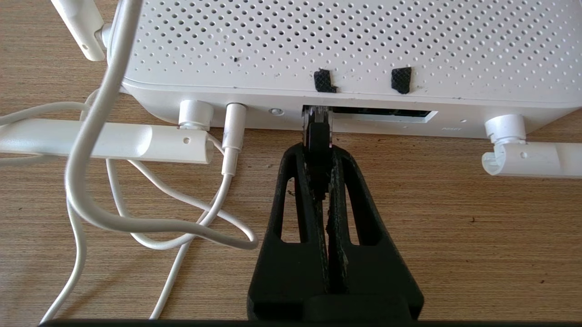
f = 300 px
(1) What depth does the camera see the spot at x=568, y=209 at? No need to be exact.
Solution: 14 centimetres
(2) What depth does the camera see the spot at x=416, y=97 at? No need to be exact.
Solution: 12 centimetres
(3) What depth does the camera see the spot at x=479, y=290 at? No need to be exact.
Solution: 13 centimetres
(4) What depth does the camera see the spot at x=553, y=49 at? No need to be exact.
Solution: 12 centimetres
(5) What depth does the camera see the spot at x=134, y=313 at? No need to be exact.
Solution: 13 centimetres
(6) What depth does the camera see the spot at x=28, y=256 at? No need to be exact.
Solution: 14 centimetres
